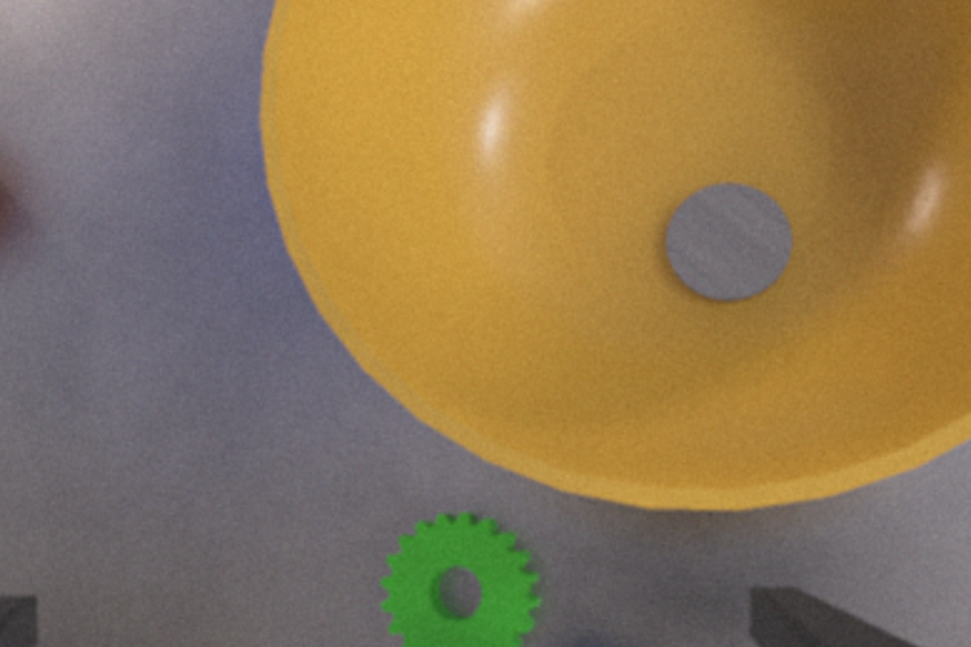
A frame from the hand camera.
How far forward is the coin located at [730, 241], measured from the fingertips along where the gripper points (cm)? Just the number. 9.2
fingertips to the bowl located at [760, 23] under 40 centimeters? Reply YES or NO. YES
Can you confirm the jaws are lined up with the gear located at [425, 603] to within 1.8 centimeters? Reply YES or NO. NO
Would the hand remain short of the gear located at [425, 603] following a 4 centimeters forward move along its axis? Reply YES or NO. YES
